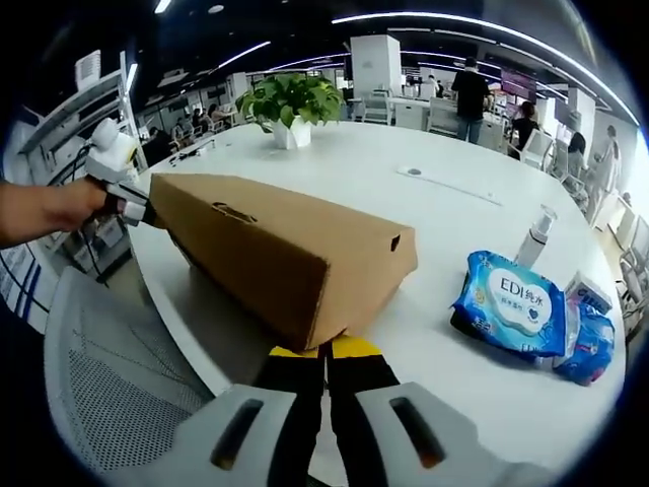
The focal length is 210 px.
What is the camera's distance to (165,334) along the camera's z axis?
0.216 m

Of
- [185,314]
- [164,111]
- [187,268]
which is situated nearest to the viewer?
[185,314]

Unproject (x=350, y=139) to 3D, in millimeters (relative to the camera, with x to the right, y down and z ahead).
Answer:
(101, -403, 787)

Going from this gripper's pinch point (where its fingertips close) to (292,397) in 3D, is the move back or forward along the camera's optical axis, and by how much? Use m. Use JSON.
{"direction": "back", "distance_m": 0.075}

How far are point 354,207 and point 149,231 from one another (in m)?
0.512

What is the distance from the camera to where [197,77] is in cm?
426.5

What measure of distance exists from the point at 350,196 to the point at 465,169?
1.333 ft

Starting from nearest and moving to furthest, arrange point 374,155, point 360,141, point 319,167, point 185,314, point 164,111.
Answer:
point 185,314
point 319,167
point 374,155
point 360,141
point 164,111

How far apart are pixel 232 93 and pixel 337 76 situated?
129.64 inches

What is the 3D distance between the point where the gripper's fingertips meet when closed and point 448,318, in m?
0.159

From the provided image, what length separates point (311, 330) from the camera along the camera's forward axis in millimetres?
79

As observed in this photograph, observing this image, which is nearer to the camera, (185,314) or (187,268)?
(185,314)

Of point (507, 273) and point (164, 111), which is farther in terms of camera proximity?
point (164, 111)

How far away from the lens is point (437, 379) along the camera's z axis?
15.7 centimetres

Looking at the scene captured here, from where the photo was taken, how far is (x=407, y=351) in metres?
0.188

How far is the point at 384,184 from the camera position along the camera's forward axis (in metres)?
0.463

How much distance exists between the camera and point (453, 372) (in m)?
0.158

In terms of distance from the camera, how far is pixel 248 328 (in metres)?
0.224

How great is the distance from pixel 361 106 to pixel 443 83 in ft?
11.293

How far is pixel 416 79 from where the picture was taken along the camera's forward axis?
13.806ft

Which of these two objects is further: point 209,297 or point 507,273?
point 209,297

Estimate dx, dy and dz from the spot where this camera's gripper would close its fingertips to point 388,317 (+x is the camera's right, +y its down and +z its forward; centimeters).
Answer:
(6.1, 3.2, 9.5)

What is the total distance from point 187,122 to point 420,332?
23.672ft

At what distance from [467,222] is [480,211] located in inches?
2.63

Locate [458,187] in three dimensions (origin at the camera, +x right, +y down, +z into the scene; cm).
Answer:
(32.8, -12.9, 43.9)

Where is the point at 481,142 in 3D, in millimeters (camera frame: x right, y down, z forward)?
(2066, -1290, 2053)

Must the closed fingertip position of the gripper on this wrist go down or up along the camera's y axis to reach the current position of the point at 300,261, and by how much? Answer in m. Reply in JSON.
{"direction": "up", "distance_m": 0.047}
